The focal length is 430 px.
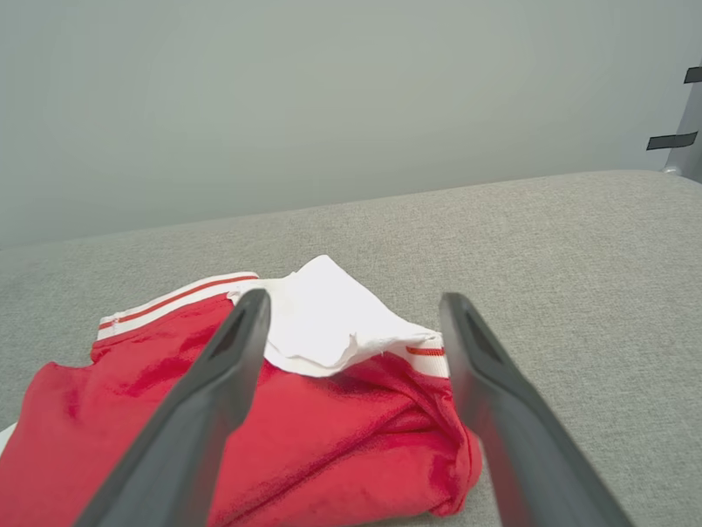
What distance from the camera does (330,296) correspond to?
0.936 ft

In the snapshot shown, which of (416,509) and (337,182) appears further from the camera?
(337,182)

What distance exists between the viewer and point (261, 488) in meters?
0.191

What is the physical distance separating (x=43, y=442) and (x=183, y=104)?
19.64 inches

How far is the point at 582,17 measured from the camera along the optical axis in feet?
1.656

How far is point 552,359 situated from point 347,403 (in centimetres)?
13.3

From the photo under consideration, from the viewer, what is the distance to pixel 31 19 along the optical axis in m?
0.514

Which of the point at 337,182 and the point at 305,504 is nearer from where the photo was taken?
the point at 305,504

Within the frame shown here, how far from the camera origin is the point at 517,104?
57.4 cm

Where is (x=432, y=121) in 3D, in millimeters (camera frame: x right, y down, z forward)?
(113, -196, 592)

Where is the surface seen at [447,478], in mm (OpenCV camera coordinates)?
(45, 100, 199)

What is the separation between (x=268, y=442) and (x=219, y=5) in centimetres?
51.0

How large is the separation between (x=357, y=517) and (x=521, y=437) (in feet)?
0.498

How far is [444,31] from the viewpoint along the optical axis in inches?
20.39

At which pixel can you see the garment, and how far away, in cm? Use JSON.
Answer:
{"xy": [307, 432], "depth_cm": 21.0}

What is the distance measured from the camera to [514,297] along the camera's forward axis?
0.306 metres

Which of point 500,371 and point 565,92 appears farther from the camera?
point 565,92

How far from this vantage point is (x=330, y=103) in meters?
0.578
